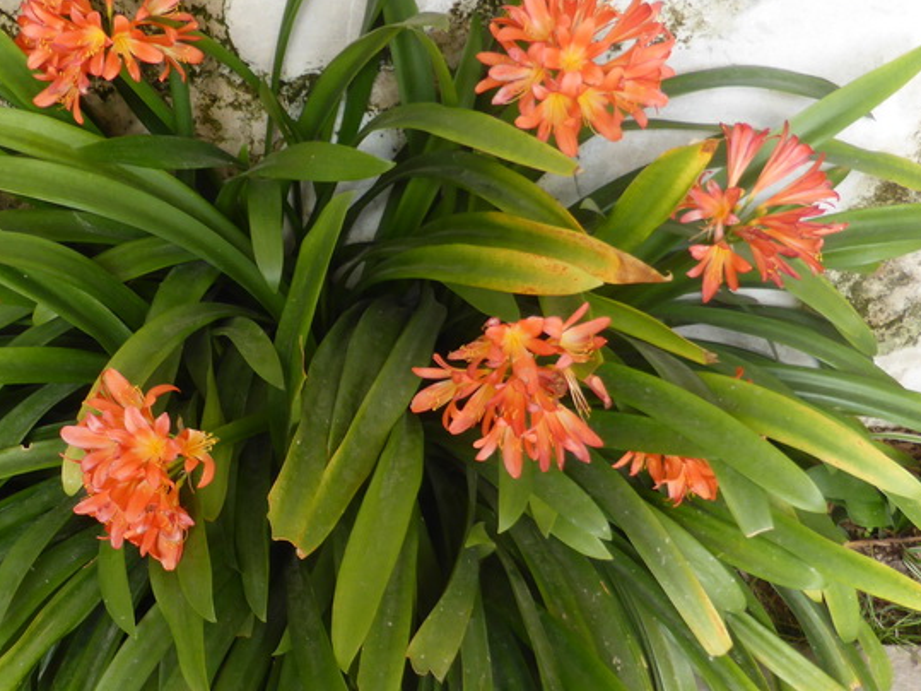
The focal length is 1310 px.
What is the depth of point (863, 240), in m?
1.153
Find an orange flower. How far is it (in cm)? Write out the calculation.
Location: (578, 60)
Opposite edges: (481, 60), (667, 60)
Size in the image = 667 - 481 = 186 px
True size ≈ 13.0 cm
Distance = focal length * true size / size in the image = 1310 * 13.0 / 186 = 91.6 cm
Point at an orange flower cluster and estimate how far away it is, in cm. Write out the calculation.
Location: (522, 389)
Opposite edges: (412, 409), (600, 377)
Size in the image = sqrt((600 - 412)^2 + (409 - 377)^2) = 191 px
True size ≈ 12.7 cm
Distance = focal length * true size / size in the image = 1310 * 12.7 / 191 = 87.1 cm
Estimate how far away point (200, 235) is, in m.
1.084
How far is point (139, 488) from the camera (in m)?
0.879
